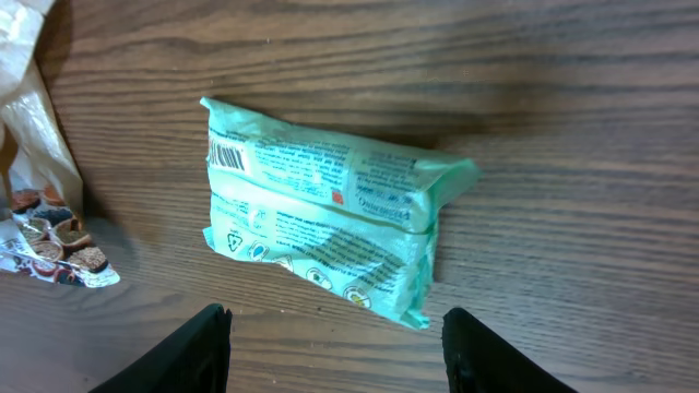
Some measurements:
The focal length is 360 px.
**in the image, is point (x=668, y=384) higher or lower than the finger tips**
lower

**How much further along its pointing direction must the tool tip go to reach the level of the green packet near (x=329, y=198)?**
about 5.7 centimeters

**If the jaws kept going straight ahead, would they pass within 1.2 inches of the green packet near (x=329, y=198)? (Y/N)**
Y

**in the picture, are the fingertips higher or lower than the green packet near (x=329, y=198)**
lower

